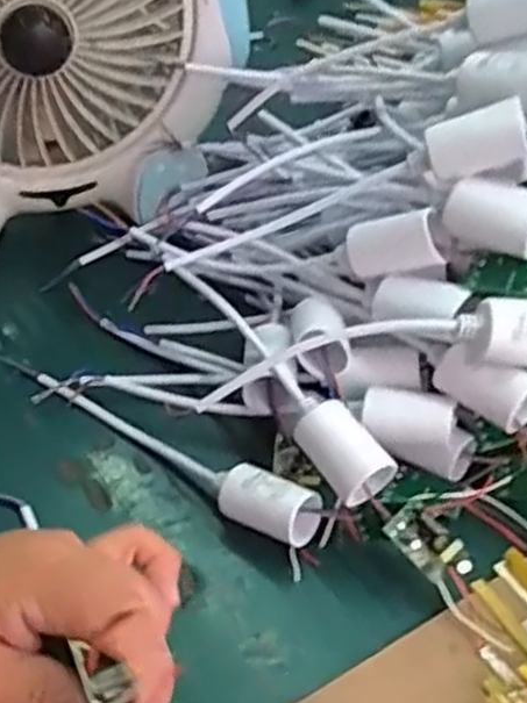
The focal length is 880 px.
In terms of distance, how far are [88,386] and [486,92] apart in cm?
25.5

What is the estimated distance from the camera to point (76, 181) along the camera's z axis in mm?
570

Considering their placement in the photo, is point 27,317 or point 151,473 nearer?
point 151,473

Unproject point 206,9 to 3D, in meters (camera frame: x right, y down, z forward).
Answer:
(-0.035, -0.197, 0.518)

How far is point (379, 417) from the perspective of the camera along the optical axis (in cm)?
43.7

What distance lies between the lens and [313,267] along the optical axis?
468 mm

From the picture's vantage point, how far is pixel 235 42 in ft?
1.799

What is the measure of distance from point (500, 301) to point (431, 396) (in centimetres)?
6.1

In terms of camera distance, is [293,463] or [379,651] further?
[293,463]

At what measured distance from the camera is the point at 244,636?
1.311 feet

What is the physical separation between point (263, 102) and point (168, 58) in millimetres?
70

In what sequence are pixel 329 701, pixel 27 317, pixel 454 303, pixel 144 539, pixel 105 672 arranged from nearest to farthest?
1. pixel 105 672
2. pixel 144 539
3. pixel 329 701
4. pixel 454 303
5. pixel 27 317

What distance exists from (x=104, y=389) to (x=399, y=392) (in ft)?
0.540

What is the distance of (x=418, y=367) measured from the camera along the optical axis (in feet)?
1.465

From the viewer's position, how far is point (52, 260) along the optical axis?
1.901 ft

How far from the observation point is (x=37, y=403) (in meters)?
0.486

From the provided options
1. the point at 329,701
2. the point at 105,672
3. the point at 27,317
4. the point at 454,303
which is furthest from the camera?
the point at 27,317

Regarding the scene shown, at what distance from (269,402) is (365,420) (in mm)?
52

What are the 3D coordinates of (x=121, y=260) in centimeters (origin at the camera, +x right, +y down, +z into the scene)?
(-9.4, -5.8, 57.1)

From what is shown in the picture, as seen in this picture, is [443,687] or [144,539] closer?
[144,539]

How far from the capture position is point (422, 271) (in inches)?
17.17

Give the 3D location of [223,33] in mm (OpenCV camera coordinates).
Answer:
(-25, -190, 537)

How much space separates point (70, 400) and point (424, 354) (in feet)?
0.642
